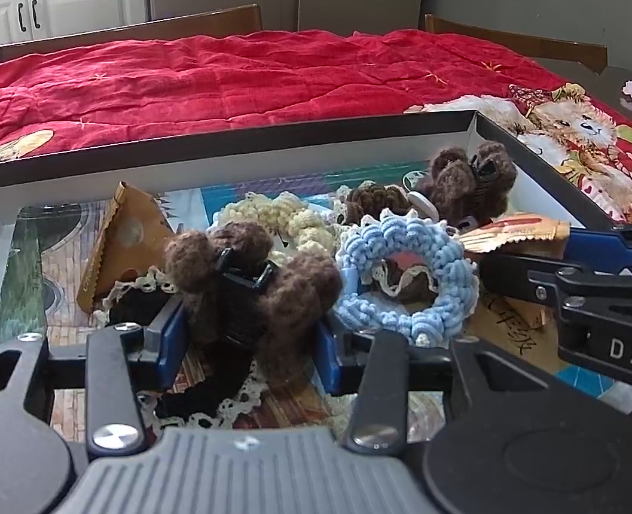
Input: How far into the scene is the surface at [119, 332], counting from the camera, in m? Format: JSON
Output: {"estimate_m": 0.10}
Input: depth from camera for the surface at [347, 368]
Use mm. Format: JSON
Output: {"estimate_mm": 105}
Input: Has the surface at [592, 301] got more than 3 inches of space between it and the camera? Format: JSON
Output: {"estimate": true}
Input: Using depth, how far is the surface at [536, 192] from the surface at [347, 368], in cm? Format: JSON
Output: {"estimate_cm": 20}
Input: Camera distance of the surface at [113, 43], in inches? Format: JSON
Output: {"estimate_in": 16}
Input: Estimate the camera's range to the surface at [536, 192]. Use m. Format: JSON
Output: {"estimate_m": 0.25}
